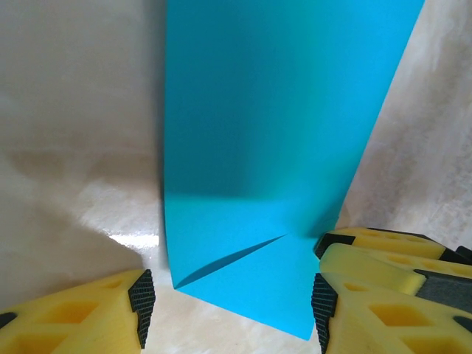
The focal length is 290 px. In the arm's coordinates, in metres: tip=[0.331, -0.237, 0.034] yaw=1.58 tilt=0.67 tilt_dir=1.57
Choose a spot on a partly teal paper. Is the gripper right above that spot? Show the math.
Partly teal paper: pixel (277, 84)
Where the gripper would land: (203, 255)
Offset right in the picture ≈ 0.031 m
Offset up in the picture ≈ 0.058 m
Picture right, in the arm's axes = (cos(yaw), sin(yaw)) = (cos(1.58), sin(1.58)) = (-0.009, 1.000)
Picture up, in the arm's axes = (-sin(yaw), cos(yaw)) = (-1.000, -0.009)
Move = offset right × picture right + offset up × picture up = 0.031 × (-0.009, 1.000) + 0.058 × (-1.000, -0.009) = (-0.058, 0.030) m
Target = tip + move = (0.331, -0.237) + (-0.058, 0.030) = (0.273, -0.207) m
Length of the move = √((-0.058)² + 0.030²) = 0.065 m
Lined up (within 0.02 m)? 0.065 ≥ 0.02, so no
